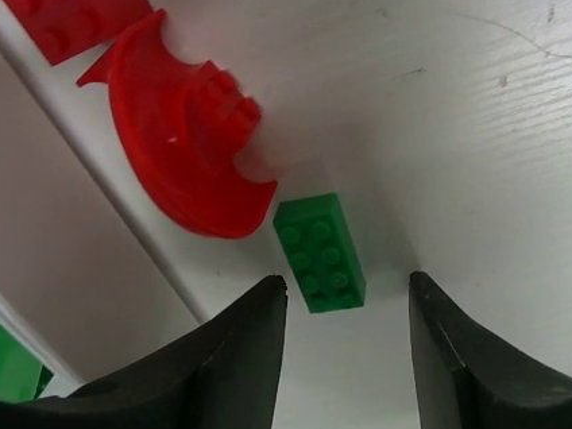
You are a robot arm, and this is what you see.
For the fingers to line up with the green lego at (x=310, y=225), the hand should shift 8 millimetres to the left.
